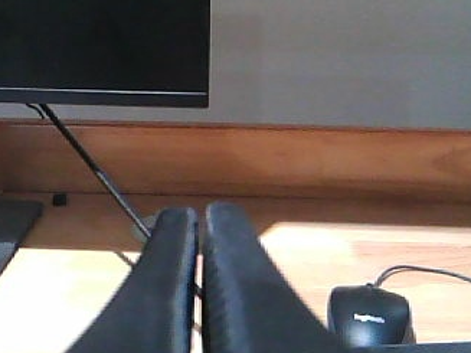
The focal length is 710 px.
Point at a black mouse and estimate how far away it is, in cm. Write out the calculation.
Location: (369, 316)
Edges: (329, 318), (410, 311)
Span in pixels = √((410 − 329)² + (318 − 311)²) = 81 px
Real span ≈ 5.9 cm
Depth = focal length × real span / span in pixels = 710 × 5.9 / 81 = 51.7 cm
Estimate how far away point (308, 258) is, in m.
0.67
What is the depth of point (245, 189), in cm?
81.0
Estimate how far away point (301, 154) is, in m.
0.80
